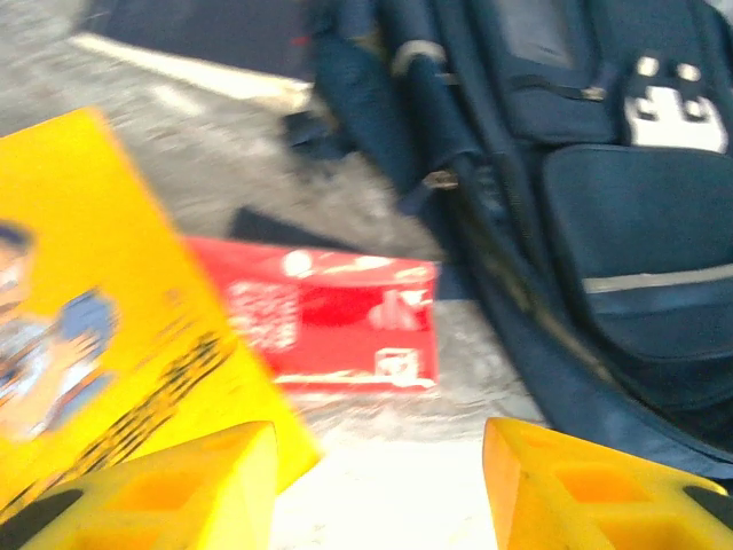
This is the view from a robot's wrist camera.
If a spotlight crossed the photo starting at the right edge, would it light the yellow book before or after lighting the centre?
(A) after
(B) before
(A) after

Which side should I shove the yellow book from, right or left, so it slides out of the frame across the closer side edge?
(A) right
(B) left
(A) right

